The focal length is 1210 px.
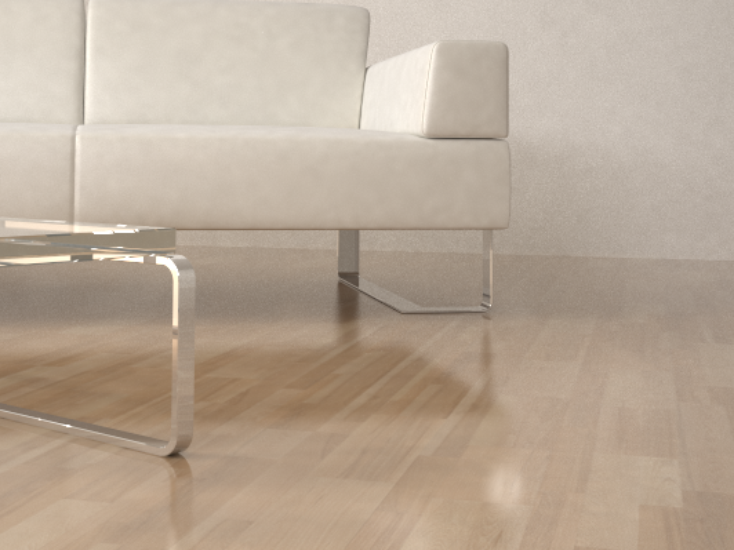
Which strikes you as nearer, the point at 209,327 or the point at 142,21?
the point at 209,327

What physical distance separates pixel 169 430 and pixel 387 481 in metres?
0.34

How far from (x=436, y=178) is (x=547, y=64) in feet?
6.15

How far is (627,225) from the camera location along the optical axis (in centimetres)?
419

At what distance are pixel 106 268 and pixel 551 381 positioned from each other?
204 cm

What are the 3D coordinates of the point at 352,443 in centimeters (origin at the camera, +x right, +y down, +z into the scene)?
(-2, 19, 145)

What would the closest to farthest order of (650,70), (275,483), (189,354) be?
(275,483), (189,354), (650,70)

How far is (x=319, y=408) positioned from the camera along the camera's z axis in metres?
1.64

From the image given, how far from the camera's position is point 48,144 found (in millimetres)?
2308

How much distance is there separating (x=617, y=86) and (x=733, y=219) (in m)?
0.59

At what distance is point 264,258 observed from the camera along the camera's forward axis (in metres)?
4.01

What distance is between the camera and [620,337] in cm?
232

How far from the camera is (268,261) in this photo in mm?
3903

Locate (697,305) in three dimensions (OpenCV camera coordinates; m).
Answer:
(0.76, 0.06, 2.84)

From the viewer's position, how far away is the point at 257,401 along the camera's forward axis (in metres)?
1.68

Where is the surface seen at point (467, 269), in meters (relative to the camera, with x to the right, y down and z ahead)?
(0.30, -0.02, 3.69)

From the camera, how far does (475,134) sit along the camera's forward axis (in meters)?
2.48

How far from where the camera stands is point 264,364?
6.46 feet

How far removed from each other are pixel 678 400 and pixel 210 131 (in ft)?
3.60

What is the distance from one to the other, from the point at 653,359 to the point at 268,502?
1.05 metres

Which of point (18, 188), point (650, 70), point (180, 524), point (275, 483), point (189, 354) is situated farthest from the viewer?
point (650, 70)

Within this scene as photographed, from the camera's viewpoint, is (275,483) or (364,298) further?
(364,298)

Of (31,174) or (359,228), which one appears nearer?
(31,174)
